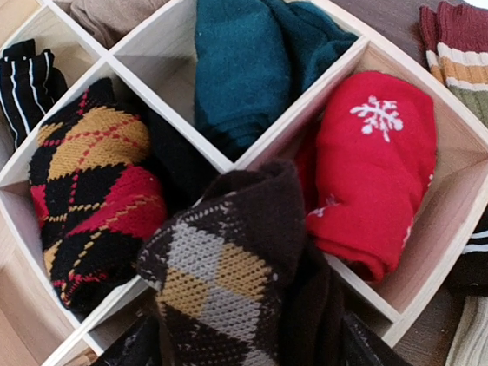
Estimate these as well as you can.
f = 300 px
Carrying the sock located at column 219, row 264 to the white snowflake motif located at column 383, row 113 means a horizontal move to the right in the frame.
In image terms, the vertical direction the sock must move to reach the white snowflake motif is up.
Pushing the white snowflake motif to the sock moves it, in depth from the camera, closer
